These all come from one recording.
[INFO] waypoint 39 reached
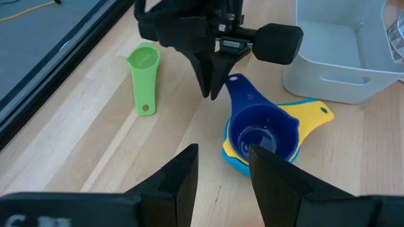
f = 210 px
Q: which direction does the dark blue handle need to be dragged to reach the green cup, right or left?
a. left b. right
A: a
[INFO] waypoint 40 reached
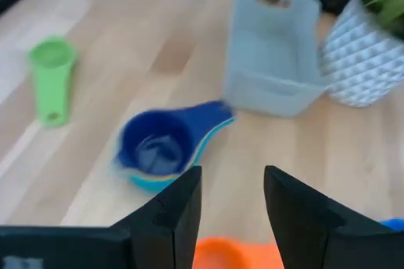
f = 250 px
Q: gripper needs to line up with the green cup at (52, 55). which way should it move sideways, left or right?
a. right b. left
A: b
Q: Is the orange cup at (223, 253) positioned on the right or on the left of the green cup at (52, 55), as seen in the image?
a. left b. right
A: b
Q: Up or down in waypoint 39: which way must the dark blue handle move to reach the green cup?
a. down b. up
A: b
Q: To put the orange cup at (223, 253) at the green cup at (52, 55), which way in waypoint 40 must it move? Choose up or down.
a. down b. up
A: b
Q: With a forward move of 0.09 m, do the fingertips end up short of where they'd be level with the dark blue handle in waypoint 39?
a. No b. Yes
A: b
